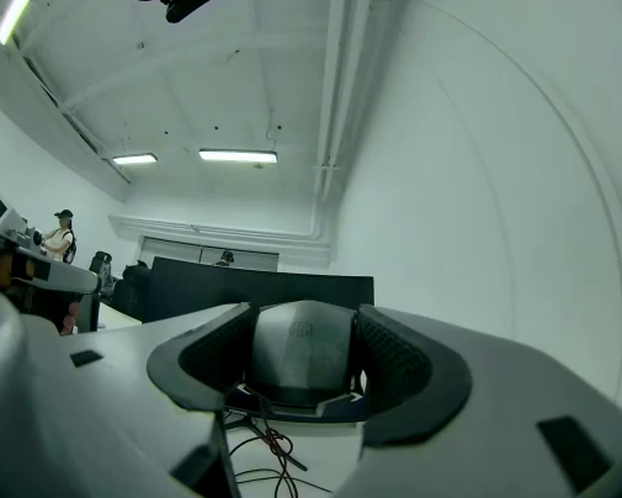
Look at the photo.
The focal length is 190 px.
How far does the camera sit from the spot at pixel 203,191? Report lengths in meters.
Approximately 3.42 m.
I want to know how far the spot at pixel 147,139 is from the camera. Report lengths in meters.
Approximately 2.44 m.
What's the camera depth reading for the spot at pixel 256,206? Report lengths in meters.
Approximately 3.40 m.
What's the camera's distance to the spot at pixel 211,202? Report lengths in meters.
Approximately 3.40 m.
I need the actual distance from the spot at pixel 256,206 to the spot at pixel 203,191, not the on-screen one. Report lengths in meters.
Approximately 1.26 m.
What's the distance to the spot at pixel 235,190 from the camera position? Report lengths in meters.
Approximately 3.43 m.
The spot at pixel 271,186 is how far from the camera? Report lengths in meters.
Approximately 3.45 m.
